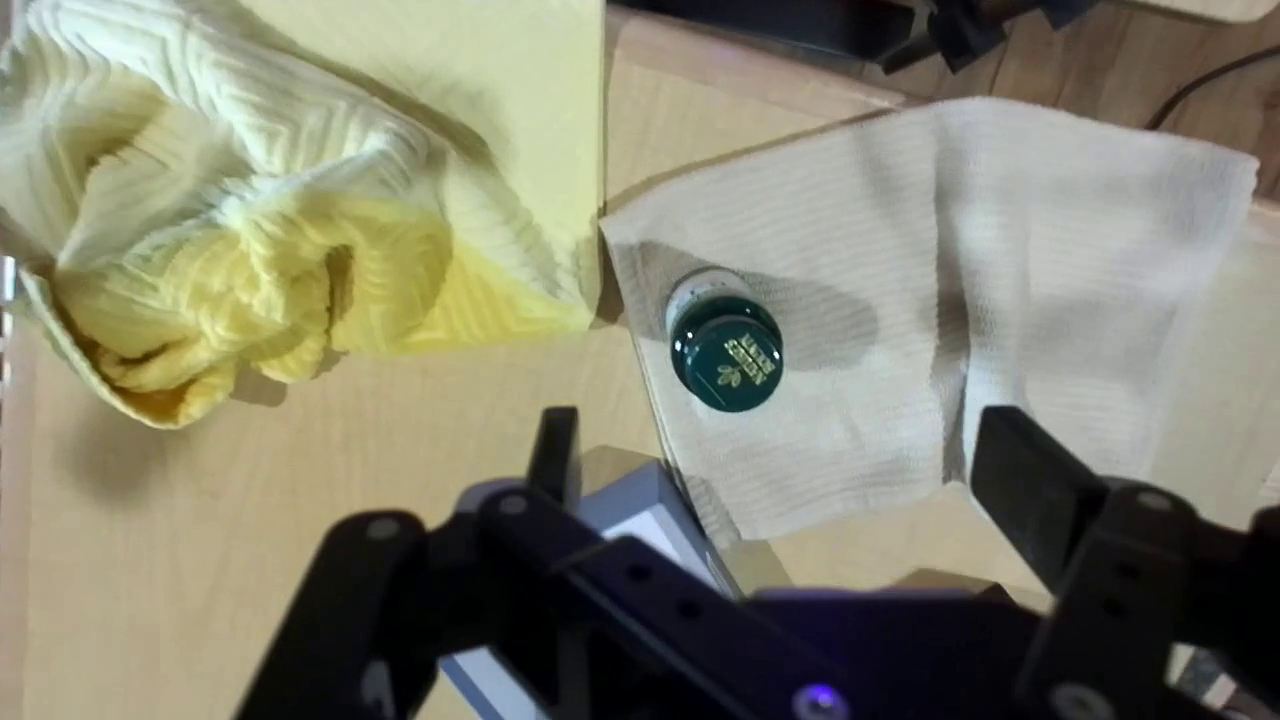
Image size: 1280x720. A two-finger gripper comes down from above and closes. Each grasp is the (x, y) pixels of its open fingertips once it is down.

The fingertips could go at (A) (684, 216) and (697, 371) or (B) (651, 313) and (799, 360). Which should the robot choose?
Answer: B

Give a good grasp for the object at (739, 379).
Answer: [[648, 305], [796, 374]]

